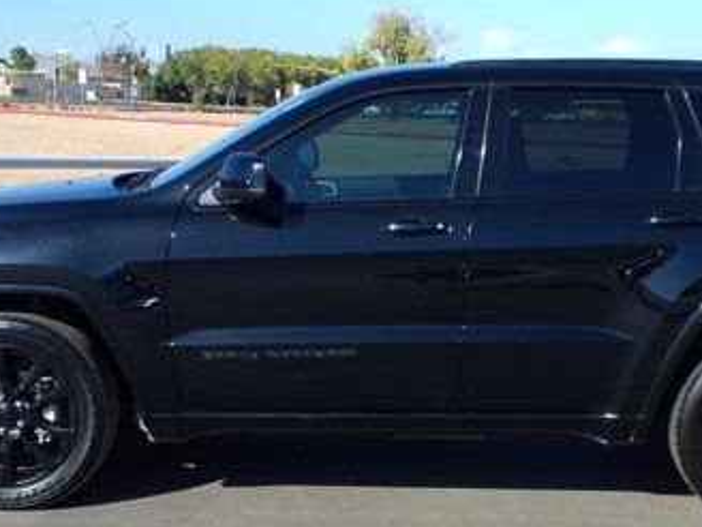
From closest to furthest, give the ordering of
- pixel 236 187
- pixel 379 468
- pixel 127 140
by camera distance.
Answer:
pixel 236 187 < pixel 379 468 < pixel 127 140

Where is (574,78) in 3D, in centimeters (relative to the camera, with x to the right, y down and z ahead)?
(92, -77, 483)

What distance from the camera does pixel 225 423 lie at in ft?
15.9

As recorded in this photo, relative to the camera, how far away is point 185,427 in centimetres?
486

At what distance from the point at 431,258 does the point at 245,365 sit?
2.84 ft

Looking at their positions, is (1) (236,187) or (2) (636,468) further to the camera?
(2) (636,468)

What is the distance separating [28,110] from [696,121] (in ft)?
246

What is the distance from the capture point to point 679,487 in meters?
5.29

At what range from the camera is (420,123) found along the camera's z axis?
16.0 feet

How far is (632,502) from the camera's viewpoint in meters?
5.07

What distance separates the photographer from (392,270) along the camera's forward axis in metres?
4.65

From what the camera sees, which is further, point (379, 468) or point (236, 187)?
point (379, 468)

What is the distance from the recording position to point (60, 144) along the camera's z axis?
3641cm

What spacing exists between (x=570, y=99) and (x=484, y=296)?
0.90 metres

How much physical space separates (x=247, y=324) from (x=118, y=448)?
4.91 ft

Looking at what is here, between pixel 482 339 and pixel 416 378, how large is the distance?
311 mm

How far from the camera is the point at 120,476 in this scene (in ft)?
17.8

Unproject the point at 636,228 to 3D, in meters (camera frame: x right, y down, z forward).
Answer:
(1.13, -0.14, 4.62)

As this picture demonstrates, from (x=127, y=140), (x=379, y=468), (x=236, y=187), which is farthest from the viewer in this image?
(x=127, y=140)

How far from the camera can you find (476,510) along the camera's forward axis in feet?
16.2

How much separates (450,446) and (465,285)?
146 centimetres

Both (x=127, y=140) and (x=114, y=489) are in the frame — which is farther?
(x=127, y=140)

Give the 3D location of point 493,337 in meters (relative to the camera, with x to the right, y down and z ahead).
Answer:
(0.57, 0.29, 4.66)
